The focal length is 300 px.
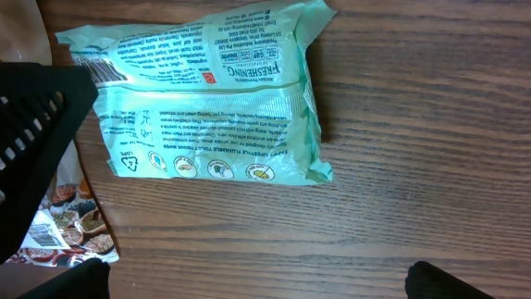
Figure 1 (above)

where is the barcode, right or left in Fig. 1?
left
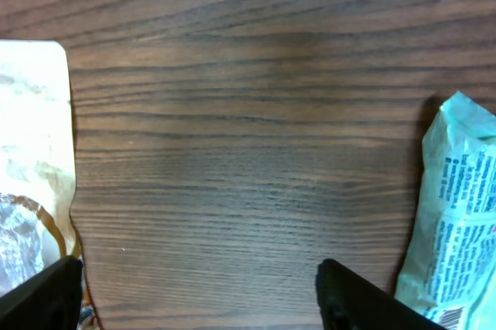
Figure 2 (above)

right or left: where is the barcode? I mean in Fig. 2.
right
